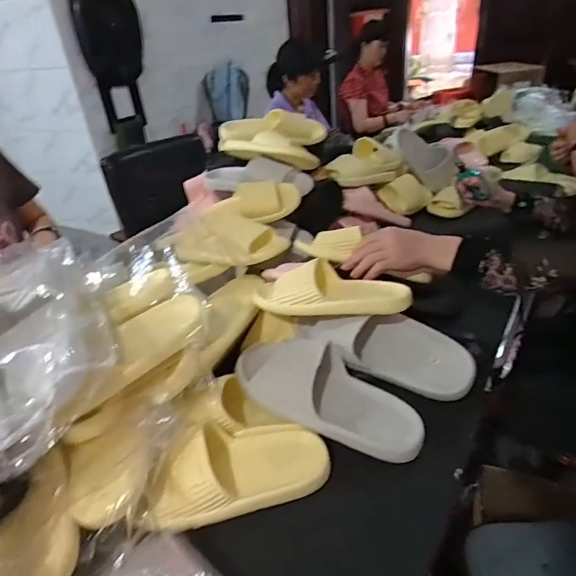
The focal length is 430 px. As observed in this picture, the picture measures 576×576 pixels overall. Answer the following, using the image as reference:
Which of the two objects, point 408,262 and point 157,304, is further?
point 408,262

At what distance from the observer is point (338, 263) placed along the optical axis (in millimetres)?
743

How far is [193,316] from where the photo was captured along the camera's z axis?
0.56 meters

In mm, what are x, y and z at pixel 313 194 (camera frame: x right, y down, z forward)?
(58, -212, 960)

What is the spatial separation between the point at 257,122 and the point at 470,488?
0.93 metres

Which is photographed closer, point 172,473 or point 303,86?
point 172,473

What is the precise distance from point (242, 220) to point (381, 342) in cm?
35.5

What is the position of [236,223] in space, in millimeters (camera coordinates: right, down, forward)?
(-98, -124, 814)

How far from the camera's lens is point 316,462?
524 millimetres

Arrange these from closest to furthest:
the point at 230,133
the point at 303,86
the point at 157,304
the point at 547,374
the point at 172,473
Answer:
the point at 172,473, the point at 157,304, the point at 230,133, the point at 547,374, the point at 303,86

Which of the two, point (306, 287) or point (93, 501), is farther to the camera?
point (306, 287)

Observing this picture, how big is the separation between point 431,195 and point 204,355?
1.01m

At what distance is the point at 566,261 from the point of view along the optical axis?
103.6cm

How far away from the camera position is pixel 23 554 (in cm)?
41.5

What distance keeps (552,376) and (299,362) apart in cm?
115.1

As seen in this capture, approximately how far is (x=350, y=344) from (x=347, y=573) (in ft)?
0.90

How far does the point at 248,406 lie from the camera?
610mm

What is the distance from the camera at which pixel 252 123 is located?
105.0cm

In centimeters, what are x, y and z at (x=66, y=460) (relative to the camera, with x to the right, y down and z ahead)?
(-25.6, 19.9, 49.2)

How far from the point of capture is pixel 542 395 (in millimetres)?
1415

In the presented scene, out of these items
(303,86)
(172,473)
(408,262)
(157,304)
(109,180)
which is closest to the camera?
(172,473)

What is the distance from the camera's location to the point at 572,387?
51.25 inches

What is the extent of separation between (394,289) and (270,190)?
14.65 inches
